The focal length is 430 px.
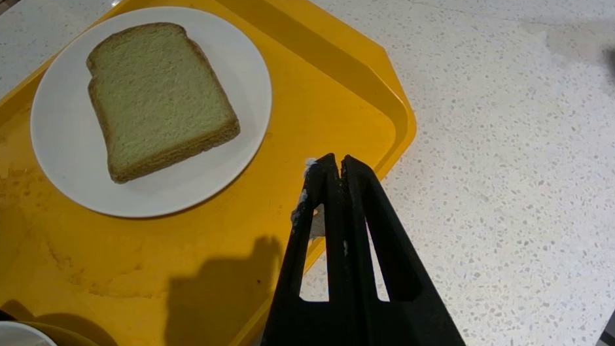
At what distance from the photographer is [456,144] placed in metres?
0.373

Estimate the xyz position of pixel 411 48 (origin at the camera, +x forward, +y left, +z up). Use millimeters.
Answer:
(416, -100, 120)

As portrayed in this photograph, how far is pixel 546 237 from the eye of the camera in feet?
1.112

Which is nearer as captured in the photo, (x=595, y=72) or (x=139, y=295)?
(x=139, y=295)

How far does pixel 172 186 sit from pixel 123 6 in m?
0.193

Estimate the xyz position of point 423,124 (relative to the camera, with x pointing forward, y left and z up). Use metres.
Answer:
(0.382, -0.103, 0.043)

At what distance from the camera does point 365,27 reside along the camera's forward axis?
1.400 feet

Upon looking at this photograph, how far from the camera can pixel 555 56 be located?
411 mm

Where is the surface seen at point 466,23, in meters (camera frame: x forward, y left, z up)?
(0.428, -0.156, 0.147)

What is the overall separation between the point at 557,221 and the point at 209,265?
11.04 inches

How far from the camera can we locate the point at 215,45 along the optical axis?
40.3cm

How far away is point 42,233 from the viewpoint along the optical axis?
1.129 feet

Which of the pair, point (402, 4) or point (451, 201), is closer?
point (451, 201)

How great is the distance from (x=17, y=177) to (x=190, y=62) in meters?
0.179

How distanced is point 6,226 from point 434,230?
1.153ft

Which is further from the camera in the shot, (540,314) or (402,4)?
(402,4)

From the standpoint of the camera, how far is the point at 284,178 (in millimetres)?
360

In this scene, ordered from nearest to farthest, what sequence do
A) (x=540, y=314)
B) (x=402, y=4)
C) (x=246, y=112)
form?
1. (x=540, y=314)
2. (x=246, y=112)
3. (x=402, y=4)

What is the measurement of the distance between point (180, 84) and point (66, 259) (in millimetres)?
171

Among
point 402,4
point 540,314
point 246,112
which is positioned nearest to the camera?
point 540,314

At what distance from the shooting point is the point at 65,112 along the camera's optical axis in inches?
14.80

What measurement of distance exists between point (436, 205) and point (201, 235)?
0.193m

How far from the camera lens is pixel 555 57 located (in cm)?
41.0
